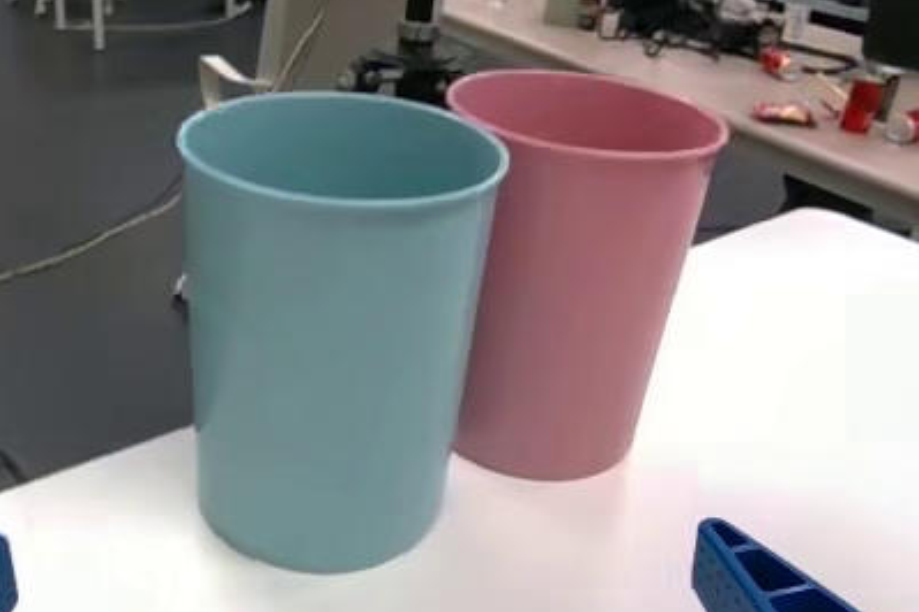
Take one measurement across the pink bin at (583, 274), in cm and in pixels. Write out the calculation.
True size ≈ 26.3 cm
Edge pixels: (587, 77), (587, 475)
Size in the image = 475 − 77 = 398 px
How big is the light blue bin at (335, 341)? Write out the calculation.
True size ≈ 26.8 cm
Edge pixels: (343, 95), (343, 571)
Size in the image = 571 − 95 = 476 px
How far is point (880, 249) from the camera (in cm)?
95.3
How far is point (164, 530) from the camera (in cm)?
51.5
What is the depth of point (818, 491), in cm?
57.8
